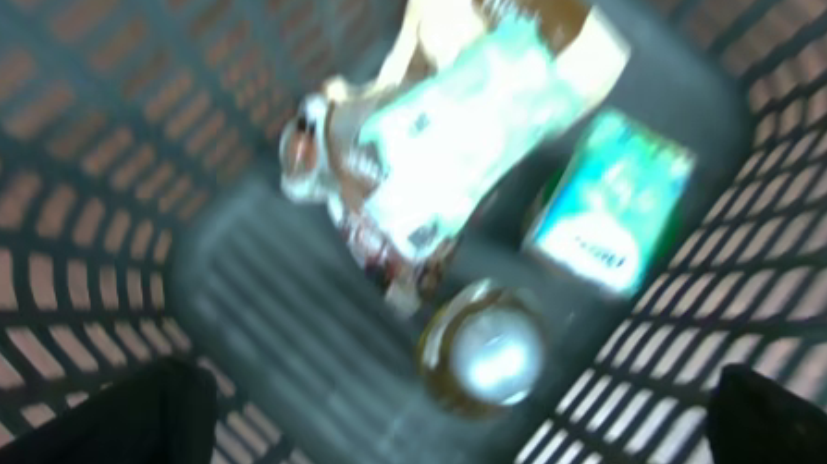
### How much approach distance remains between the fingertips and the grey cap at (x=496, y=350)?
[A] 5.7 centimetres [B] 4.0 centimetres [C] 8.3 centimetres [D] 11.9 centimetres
C

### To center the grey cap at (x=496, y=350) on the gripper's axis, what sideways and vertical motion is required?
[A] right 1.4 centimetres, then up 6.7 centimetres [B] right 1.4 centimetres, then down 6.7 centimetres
B

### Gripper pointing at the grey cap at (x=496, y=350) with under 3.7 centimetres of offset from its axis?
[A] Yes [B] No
B

